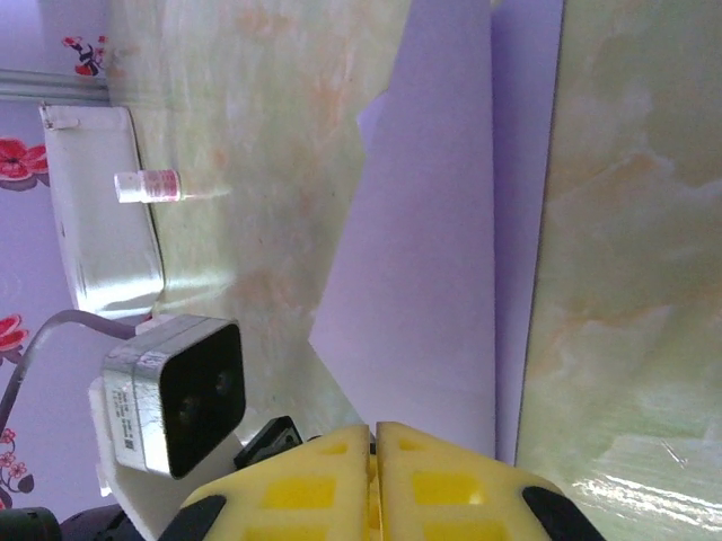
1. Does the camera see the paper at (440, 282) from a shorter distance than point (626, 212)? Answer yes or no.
no
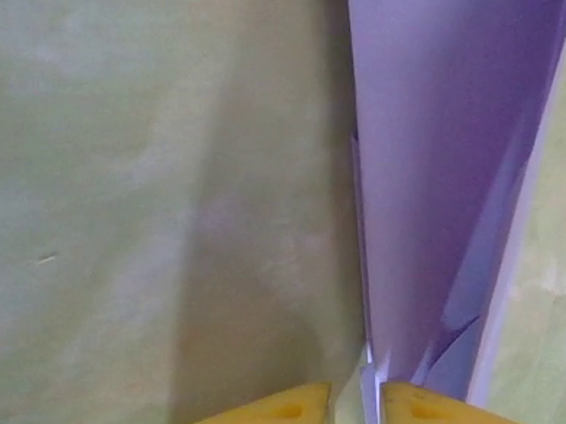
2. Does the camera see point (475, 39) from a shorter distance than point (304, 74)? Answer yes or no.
no
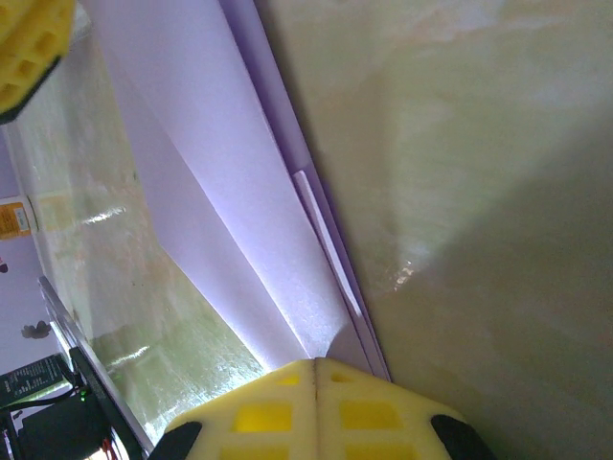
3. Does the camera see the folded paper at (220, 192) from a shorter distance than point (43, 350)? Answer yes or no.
yes
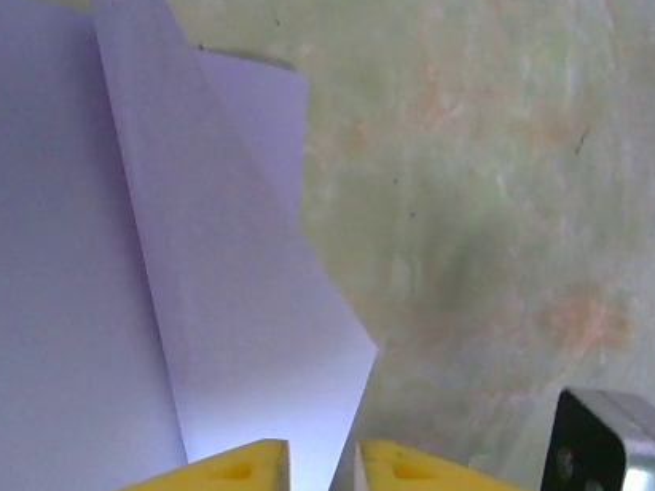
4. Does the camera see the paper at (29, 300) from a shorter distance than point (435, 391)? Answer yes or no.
yes
